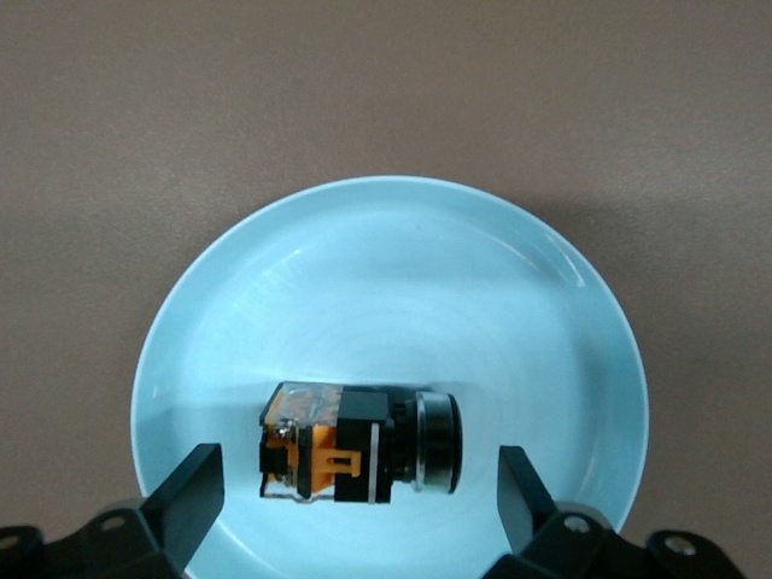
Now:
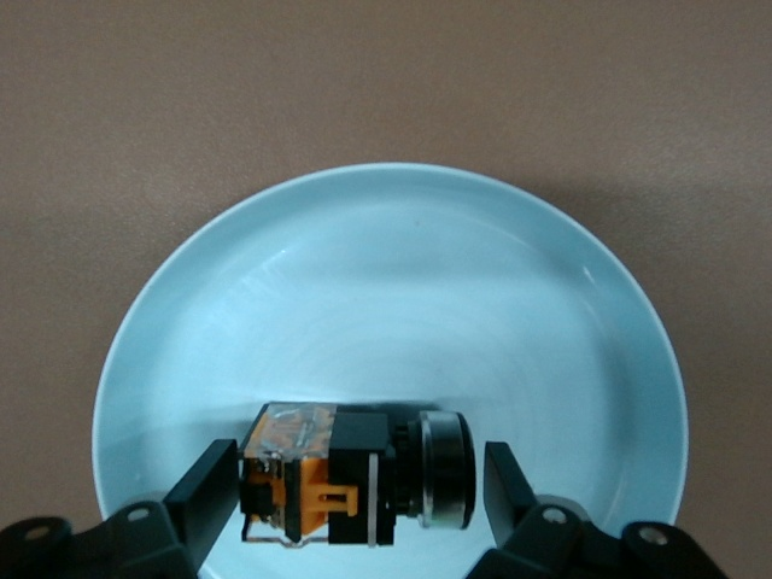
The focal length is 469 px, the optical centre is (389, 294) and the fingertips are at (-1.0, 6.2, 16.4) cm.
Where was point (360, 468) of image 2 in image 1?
[363, 436]
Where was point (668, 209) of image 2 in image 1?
[638, 221]
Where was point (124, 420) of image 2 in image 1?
[159, 393]
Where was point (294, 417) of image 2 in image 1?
[306, 394]
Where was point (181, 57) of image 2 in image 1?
[217, 78]
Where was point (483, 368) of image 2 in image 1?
[473, 357]
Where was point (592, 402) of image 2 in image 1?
[569, 391]
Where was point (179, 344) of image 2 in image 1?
[207, 328]
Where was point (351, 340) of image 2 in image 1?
[357, 329]
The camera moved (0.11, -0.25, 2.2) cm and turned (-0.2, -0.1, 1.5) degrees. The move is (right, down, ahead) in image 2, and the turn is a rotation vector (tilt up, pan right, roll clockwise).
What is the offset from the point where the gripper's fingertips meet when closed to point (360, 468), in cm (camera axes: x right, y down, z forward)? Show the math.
In image 1: (363, 436)
Lens distortion: small
Corrected for the turn = (363, 436) rotated by (0.2, 0.1, -1.5) degrees = (368, 435)
Shift in y = 435 − 468 = -33 px
Pixels from centre = 435 − 294 = 141 px
Depth = (focal length × move down − pixels from centre × move ahead) / shift = (469 × (-0.25) − 141 × 2.2) / (-33) = (-117.25 − 310.2) / (-33) = -427.45 / (-33) = 13.0 cm
Right of the camera = (x − centre x) × depth / focal length = (360 − 389) × 13.0 / 469 = -0.8 cm
Down from the camera = (y − centre y) × depth / focal length = (468 − 294) × 13.0 / 469 = 4.8 cm
Offset = (right, down, depth) − fingertips = (-0.8, 4.8, 13.0) − (-1.0, 6.2, 16.4) = (0.2, -1.4, -3.4) cm
Between the fingers? maybe
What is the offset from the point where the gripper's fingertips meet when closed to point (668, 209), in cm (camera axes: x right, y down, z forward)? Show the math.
In image 1: (638, 221)
Lens distortion: small
Corrected for the turn = (638, 221) rotated by (0.2, 0.1, -1.5) degrees = (637, 213)
Shift in x = 637 − 668 = -31 px
Pixels from centre = 637 − 389 = 248 px
Depth = (focal length × move right − pixels from centre × move ahead) / shift = (469 × 0.11 − 248 × 2.2) / (-31) = (51.59 − 545.6) / (-31) = -494.01 / (-31) = 15.9 cm
Right of the camera = (x − centre x) × depth / focal length = (668 − 389) × 15.9 / 469 = 9.5 cm
Down from the camera = (y − centre y) × depth / focal length = (209 − 294) × 15.9 / 469 = -2.9 cm
Offset = (right, down, depth) − fingertips = (9.5, -2.9, 15.9) − (-1.0, 6.2, 16.4) = (10.5, -9.1, -0.5) cm
Between the fingers? no
